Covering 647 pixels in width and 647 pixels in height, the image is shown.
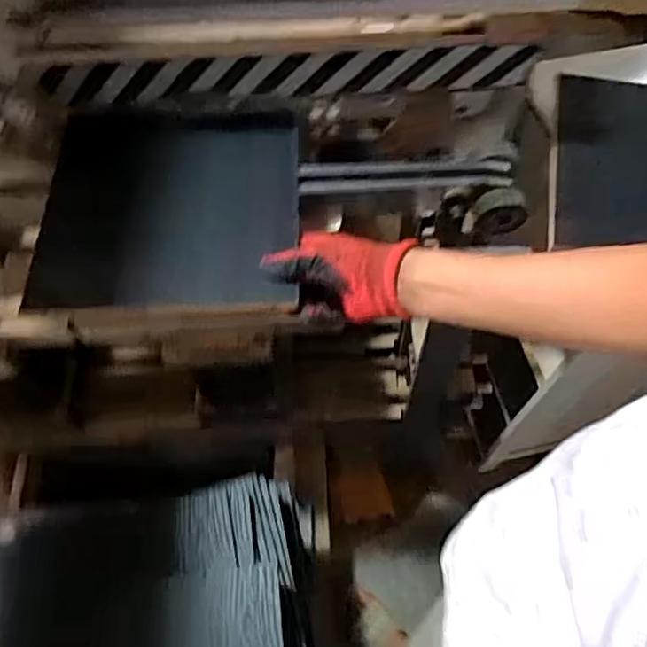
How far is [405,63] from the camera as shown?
644 mm

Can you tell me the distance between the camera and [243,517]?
2.400ft

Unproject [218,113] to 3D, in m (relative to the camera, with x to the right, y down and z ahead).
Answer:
(-0.121, -0.242, 0.699)

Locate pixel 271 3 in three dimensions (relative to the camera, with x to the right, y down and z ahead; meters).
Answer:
(-0.049, -0.305, 0.578)

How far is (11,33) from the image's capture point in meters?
0.54

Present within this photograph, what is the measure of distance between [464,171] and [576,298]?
0.28 m

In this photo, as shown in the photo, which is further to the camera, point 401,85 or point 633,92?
point 633,92

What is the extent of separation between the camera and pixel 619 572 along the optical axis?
279 mm

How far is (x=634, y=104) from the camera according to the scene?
77.0cm

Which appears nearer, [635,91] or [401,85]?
[401,85]

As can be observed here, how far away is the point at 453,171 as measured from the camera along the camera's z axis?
27.03 inches

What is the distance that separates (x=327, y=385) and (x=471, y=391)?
0.24 m

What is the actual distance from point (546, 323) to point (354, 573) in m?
1.01

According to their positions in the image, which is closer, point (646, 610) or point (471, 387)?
point (646, 610)

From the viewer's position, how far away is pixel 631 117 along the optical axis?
0.76 meters

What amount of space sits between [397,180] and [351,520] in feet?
2.90

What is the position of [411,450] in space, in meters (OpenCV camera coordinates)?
(0.203, 0.292, 1.396)

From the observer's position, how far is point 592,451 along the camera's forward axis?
36.0cm

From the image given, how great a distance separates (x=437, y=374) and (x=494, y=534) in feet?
3.04

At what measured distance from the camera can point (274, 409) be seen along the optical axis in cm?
102.0

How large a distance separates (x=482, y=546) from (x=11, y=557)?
55.7 centimetres

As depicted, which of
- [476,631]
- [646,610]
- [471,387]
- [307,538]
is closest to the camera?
[646,610]

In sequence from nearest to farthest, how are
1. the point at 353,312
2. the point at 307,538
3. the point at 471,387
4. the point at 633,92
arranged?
the point at 353,312 < the point at 633,92 < the point at 471,387 < the point at 307,538
